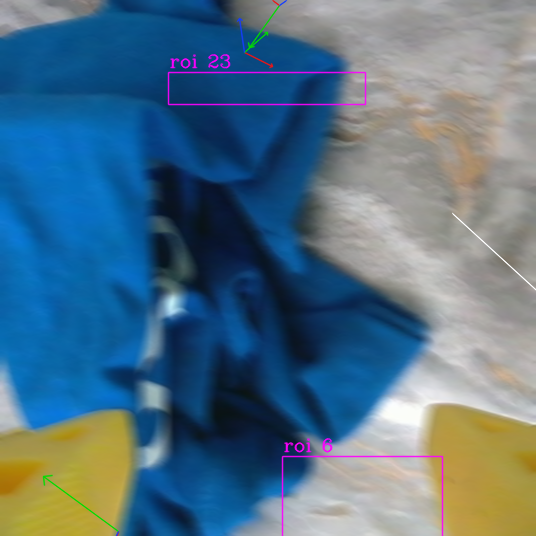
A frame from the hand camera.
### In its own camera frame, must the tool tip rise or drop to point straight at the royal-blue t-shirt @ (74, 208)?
Up

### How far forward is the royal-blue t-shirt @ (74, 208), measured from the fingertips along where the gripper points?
Approximately 63 mm

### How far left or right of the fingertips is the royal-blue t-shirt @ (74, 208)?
62 mm left

